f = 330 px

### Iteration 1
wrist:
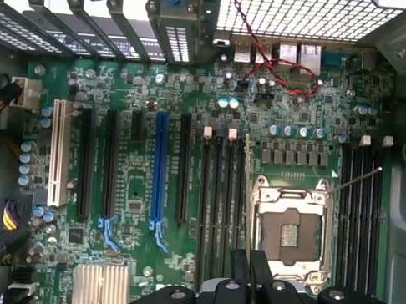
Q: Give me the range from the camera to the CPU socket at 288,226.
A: 11.3 inches
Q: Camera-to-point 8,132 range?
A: 10.7 inches
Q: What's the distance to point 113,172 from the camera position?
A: 11.2 inches

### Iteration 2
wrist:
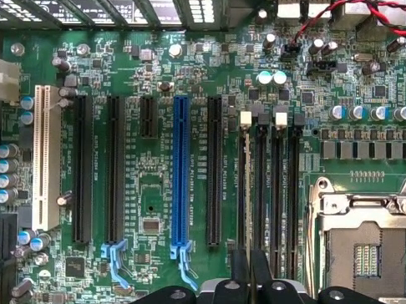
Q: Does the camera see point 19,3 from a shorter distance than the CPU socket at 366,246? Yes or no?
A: yes
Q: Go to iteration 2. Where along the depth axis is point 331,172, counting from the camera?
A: 8.0 inches

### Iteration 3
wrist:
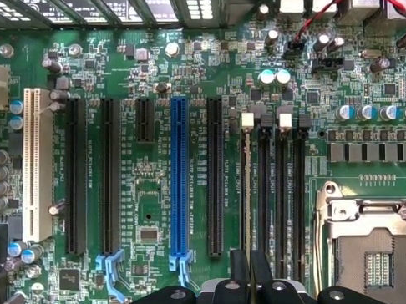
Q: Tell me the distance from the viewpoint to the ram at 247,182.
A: 7.3 inches
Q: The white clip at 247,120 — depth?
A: 6.9 inches
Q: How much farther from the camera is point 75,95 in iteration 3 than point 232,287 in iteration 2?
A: 3.5 inches
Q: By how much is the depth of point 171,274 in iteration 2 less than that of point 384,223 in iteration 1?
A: 3.1 inches

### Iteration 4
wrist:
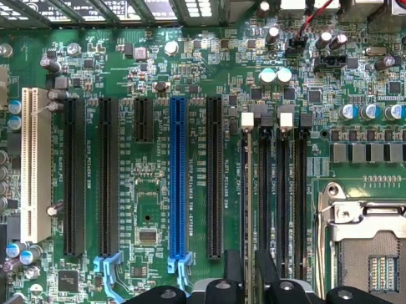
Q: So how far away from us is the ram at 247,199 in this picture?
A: 7.4 inches
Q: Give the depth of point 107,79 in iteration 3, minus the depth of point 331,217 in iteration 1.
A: -3.5 inches
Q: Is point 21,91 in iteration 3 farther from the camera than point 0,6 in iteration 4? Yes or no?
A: yes
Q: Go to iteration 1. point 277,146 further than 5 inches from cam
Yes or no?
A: yes
